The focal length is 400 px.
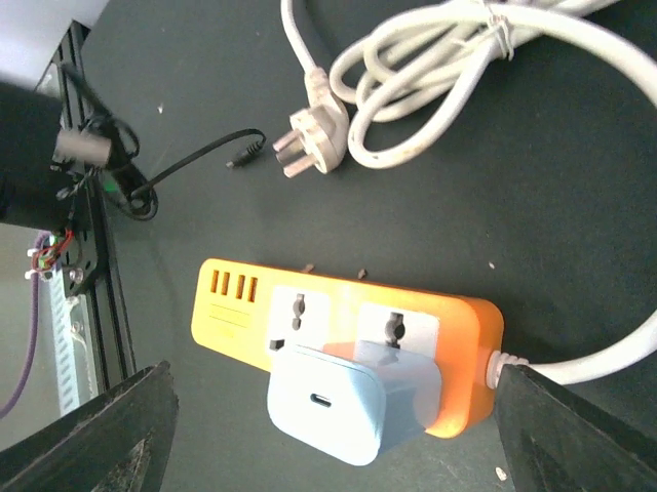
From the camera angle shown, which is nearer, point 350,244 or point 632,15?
point 632,15

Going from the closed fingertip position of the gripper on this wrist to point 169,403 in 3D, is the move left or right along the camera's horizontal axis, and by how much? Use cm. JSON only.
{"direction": "left", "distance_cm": 3.9}

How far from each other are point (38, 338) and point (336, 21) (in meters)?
0.444

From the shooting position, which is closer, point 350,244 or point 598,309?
point 598,309

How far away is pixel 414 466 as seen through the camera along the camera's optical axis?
6.73 inches

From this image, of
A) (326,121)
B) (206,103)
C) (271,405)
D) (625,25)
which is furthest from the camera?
(206,103)

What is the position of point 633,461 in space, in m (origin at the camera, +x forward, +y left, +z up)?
(0.053, -0.042, -0.029)

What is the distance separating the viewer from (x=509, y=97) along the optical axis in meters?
0.172

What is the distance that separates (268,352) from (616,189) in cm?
15.7

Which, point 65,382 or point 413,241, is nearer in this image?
point 413,241

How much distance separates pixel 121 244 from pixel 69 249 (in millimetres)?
85

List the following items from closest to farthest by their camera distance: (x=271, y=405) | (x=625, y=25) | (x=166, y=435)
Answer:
(x=166, y=435) < (x=271, y=405) < (x=625, y=25)

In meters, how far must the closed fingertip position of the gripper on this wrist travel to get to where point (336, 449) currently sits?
0.030

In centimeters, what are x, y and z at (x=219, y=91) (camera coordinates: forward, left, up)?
(30.9, 8.1, 12.0)

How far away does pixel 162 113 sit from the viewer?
0.358m

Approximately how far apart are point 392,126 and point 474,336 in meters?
0.118

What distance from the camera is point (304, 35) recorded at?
10.19 inches

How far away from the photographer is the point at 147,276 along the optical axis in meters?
0.329

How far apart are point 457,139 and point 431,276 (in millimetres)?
64

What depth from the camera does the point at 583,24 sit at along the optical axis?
138mm

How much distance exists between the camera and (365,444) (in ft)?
0.353

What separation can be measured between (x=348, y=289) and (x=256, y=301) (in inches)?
2.17

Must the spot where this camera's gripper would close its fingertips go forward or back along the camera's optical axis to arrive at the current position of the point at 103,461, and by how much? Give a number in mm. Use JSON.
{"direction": "back", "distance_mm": 28}

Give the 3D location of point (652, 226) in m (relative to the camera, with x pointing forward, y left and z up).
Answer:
(0.135, -0.112, 0.007)

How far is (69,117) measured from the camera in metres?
0.497

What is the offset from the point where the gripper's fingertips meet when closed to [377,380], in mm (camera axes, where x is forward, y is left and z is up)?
(14, -12, -3)

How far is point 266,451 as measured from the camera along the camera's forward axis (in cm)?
22.2
